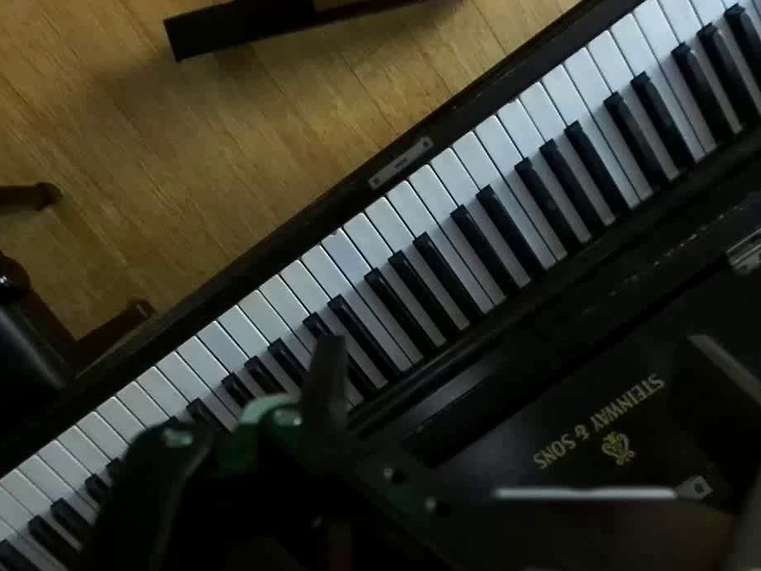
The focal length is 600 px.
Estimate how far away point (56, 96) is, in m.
1.19
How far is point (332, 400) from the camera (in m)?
0.13
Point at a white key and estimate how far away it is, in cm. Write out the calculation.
Position in the image: (387, 223)
Endpoints: (374, 203), (463, 328)
Apparent size = √((463 − 374)² + (328 − 203)²) = 153 px
Real size ≈ 14.2 cm
Distance = focal length × real size ÷ apparent size = 600 × 14.2 ÷ 153 = 55.7 cm
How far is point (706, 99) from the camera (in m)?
0.53
